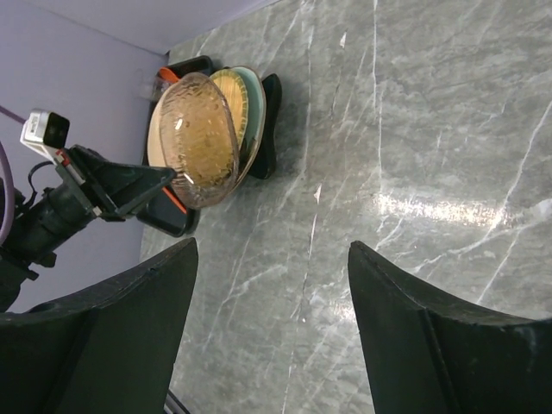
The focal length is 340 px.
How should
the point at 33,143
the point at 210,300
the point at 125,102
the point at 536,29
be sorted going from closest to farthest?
the point at 536,29 < the point at 33,143 < the point at 210,300 < the point at 125,102

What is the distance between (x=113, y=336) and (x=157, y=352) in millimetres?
30

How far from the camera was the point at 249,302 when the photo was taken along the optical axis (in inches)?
20.00

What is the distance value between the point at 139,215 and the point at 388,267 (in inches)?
29.37

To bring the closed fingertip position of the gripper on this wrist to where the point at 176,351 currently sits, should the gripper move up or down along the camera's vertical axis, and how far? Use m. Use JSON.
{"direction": "down", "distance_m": 0.034}

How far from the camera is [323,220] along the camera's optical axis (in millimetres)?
424

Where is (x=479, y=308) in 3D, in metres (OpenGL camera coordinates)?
(0.045, -0.024, -0.077)

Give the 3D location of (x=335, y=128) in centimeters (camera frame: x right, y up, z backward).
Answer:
(6.7, 9.6, -42.3)

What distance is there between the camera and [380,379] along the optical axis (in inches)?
3.80

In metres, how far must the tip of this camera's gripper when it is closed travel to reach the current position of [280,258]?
0.325

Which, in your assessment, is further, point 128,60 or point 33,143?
point 128,60

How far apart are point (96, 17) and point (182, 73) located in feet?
0.650

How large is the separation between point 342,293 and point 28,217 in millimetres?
381

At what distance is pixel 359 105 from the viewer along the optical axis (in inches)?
15.80

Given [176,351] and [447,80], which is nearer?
[176,351]

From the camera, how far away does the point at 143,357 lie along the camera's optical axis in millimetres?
93

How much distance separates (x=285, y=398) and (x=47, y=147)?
0.432 metres

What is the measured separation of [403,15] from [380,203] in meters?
0.210

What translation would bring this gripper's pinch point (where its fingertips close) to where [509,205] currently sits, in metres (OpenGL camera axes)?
(0.199, 0.018, -0.137)

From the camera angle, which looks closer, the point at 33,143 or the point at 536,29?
the point at 536,29

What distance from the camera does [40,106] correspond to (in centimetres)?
66.6

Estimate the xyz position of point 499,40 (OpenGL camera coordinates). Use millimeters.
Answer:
(196, 149, -302)

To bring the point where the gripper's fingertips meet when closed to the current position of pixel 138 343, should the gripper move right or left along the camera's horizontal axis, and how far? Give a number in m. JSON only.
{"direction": "left", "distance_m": 0.033}

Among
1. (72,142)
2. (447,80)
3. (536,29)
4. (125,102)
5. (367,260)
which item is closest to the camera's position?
(367,260)

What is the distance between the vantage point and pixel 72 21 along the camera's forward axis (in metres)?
0.685

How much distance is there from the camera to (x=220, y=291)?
1.838ft

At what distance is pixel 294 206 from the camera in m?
0.461
